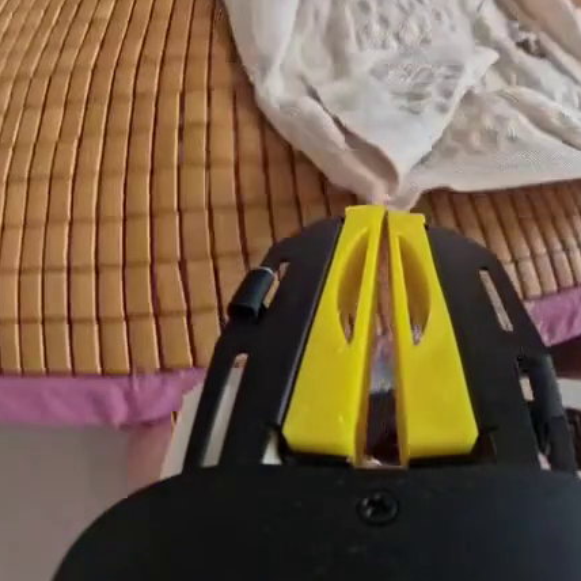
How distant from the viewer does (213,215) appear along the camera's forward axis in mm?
370

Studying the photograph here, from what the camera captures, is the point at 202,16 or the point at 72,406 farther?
the point at 202,16

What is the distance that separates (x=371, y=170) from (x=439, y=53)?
9.41 inches

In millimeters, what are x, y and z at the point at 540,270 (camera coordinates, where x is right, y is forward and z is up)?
(290, 386, 13)

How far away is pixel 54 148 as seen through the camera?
1.230 ft

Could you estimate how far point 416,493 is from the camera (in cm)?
5.4

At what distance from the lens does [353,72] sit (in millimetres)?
401

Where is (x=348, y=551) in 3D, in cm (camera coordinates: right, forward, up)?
(0.6, 5.0, -3.8)

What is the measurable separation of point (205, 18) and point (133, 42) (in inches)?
3.92

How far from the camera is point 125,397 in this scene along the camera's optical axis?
350 mm

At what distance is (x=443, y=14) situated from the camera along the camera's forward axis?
0.458 meters

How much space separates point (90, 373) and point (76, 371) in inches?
0.54

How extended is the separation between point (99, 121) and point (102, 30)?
0.507 ft

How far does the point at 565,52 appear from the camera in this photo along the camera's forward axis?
469 mm

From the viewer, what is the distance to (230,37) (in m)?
0.414

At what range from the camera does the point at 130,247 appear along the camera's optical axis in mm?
360

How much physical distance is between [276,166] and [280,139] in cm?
3.3

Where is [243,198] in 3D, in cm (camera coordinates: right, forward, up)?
(-4.8, 37.6, 8.8)

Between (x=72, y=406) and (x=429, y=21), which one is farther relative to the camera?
(x=429, y=21)

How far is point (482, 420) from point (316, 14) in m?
0.528
